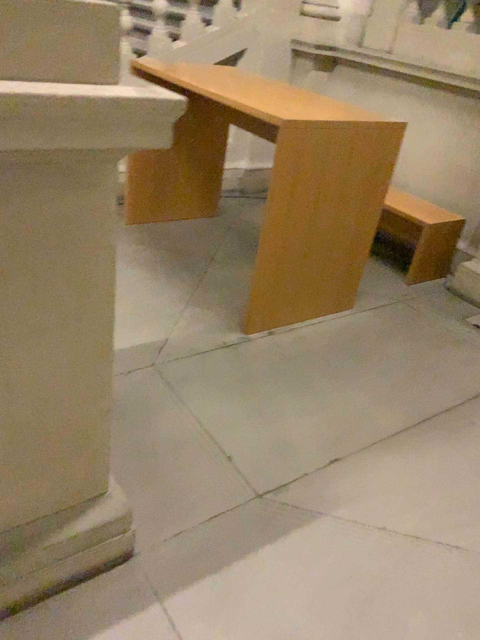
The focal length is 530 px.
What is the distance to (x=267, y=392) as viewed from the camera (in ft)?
7.90

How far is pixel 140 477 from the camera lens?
6.15 feet

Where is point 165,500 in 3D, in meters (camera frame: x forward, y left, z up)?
(1.81, 0.25, -0.64)

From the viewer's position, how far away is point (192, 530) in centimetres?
173

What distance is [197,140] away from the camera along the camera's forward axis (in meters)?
3.80

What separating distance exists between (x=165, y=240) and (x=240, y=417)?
72.9 inches

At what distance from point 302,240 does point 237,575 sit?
1619 mm

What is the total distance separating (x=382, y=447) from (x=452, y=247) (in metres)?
2.08

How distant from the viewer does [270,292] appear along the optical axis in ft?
9.06

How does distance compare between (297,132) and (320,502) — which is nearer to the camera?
(320,502)

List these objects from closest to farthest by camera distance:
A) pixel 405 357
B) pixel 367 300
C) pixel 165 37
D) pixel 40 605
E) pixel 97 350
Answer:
pixel 97 350 → pixel 40 605 → pixel 405 357 → pixel 367 300 → pixel 165 37

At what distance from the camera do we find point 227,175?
4.79 m

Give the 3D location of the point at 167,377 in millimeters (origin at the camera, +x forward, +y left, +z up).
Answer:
(2383, 321, -289)

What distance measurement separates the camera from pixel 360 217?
2867 mm

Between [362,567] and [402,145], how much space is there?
10.8ft

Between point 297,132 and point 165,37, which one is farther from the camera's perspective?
point 165,37

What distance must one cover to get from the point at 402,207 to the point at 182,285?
5.36 ft

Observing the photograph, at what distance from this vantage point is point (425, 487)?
2039 millimetres

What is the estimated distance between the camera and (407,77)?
409 cm

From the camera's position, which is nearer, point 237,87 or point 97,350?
point 97,350

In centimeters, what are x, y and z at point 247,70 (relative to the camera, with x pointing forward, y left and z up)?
(437, -7, 200)

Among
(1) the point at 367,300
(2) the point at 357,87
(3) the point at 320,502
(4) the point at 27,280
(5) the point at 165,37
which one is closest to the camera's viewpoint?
(4) the point at 27,280

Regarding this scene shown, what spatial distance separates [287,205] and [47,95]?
173cm
